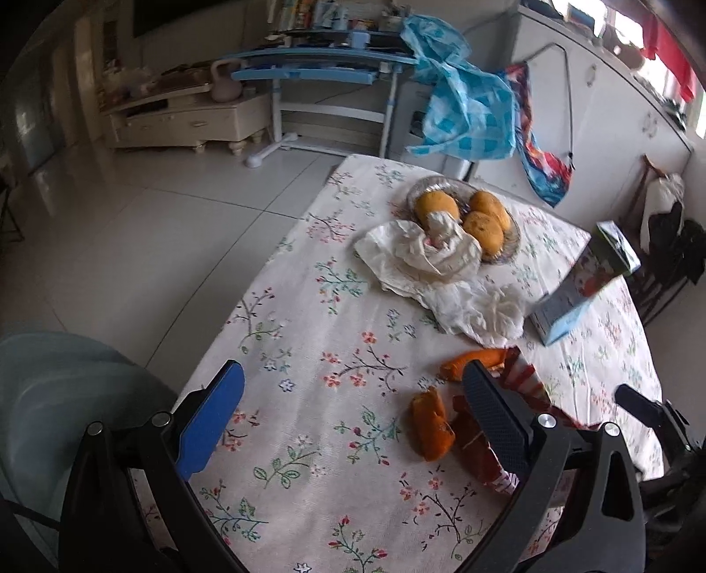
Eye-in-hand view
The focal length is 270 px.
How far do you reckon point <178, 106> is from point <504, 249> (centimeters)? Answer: I'd say 176.2 centimeters.
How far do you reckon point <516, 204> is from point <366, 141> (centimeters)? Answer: I'd say 120.5 centimeters.
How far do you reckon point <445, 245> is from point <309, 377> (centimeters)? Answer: I'd say 15.3 centimeters.
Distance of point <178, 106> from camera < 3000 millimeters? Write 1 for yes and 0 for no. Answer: 1
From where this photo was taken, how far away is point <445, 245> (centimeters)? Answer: 22.4 centimeters, roughly.
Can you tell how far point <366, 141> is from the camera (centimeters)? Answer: Its depth is about 134.5 centimeters.
